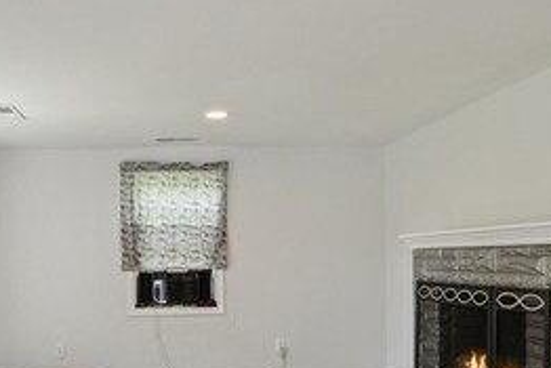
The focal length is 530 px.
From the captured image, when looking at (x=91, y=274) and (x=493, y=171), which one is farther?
(x=91, y=274)

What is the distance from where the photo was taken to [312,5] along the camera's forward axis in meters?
2.42

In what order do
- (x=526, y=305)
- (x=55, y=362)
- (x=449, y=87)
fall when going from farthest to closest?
(x=55, y=362) > (x=449, y=87) > (x=526, y=305)

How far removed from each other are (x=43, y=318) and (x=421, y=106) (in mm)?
3663

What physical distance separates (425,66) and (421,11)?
2.52 feet

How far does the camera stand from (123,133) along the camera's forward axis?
14.4ft

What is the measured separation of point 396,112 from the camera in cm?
430

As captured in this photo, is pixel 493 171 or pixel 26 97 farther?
pixel 493 171

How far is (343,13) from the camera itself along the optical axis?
2524mm

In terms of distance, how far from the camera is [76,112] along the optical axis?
369 cm

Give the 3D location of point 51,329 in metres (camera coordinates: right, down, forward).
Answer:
(-2.13, 1.37, 4.62)

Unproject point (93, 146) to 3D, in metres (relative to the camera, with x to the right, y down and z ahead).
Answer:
(-1.70, -0.34, 4.79)

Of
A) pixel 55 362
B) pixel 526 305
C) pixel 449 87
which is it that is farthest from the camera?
pixel 55 362

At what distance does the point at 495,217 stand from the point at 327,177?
179cm

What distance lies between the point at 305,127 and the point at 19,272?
2901 millimetres

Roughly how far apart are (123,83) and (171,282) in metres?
2.40

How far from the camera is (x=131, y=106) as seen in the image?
143 inches

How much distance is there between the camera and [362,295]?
529cm

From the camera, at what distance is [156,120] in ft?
13.3

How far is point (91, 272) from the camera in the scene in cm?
476

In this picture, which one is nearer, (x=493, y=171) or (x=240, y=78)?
(x=240, y=78)

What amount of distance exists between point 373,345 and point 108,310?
2563 mm

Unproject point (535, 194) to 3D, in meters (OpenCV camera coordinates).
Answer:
(1.49, 0.10, 3.56)
